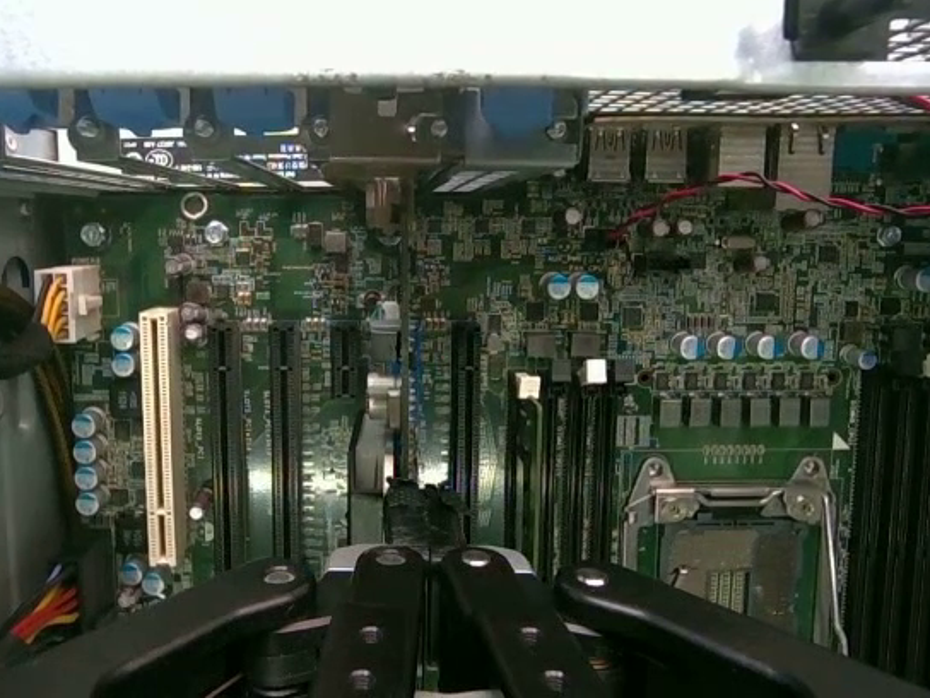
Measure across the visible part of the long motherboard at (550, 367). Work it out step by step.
Real size ≈ 26.6 cm
Edges: (105, 330), (871, 395)
Apparent size = sqrt((871 - 105)^2 + (395 - 330)^2) = 769 px
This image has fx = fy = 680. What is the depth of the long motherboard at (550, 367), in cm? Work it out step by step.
Depth = focal length * real size / apparent size = 680 * 26.6 / 769 = 23.5 cm
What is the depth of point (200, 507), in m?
0.228
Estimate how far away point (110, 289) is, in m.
0.227
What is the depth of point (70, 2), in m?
0.074
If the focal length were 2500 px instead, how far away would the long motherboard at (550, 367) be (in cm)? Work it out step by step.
Depth = focal length * real size / apparent size = 2500 * 26.6 / 769 = 86.5 cm
